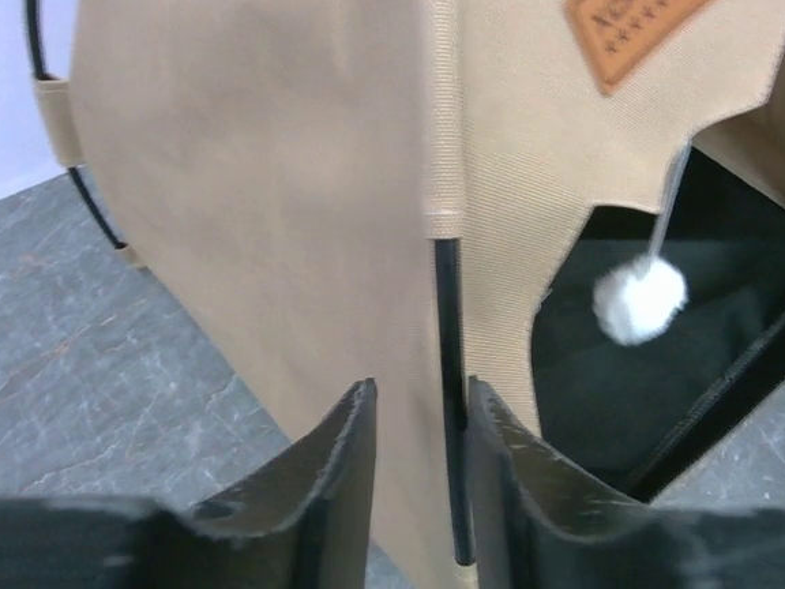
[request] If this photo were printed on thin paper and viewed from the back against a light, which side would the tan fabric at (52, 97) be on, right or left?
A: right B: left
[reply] A
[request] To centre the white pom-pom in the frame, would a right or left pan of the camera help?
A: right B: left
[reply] A
